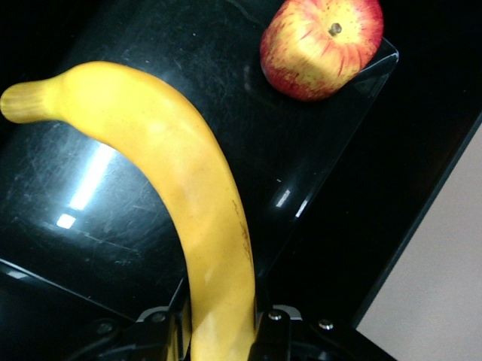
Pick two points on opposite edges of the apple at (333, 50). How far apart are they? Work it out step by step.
Real size ≈ 7.3 cm
Endpoints: (260, 50), (377, 50)
Size in pixels = 377 − 260 = 117 px
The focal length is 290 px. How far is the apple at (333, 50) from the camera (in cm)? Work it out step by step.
Distance from the camera = focal length × real size / size in pixels = 290 × 7.3 / 117 = 18.1 cm
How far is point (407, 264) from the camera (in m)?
0.273
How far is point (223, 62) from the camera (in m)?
0.214
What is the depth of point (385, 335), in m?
0.276
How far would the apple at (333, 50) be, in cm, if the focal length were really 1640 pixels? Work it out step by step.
Distance from the camera = focal length × real size / size in pixels = 1640 × 7.3 / 117 = 102.3 cm
